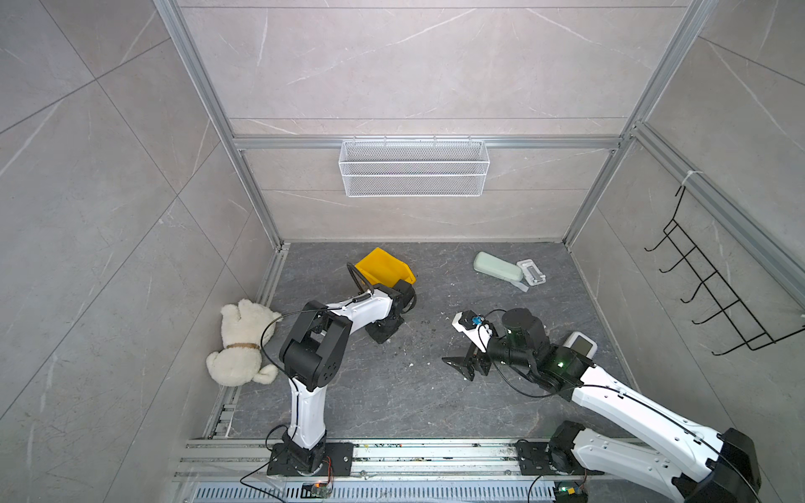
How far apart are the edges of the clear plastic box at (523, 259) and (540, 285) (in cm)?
11.3
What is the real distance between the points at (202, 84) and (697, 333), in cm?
138.8
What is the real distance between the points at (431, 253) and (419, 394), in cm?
53.8
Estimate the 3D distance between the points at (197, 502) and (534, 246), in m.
1.281
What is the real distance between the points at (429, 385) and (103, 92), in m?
0.956
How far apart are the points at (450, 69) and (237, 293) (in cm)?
92.8
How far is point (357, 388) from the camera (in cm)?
86.3
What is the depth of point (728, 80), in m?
0.651
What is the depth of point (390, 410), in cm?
82.8
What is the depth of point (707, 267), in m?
0.694
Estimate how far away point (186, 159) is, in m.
0.780
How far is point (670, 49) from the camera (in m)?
0.763
